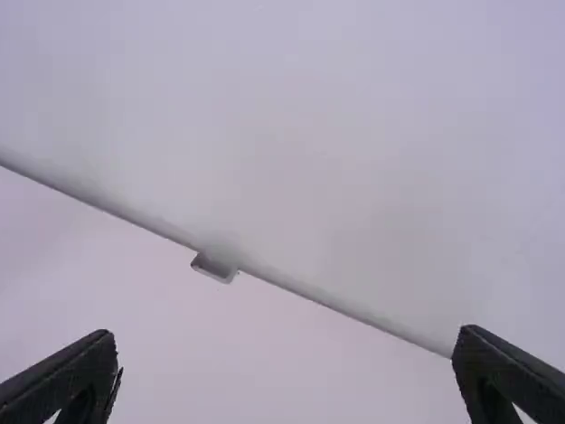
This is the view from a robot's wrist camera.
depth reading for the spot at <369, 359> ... 472 millimeters
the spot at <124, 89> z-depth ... 442 millimeters
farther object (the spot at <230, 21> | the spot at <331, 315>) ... The spot at <331, 315>
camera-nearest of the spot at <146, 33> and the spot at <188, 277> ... The spot at <146, 33>
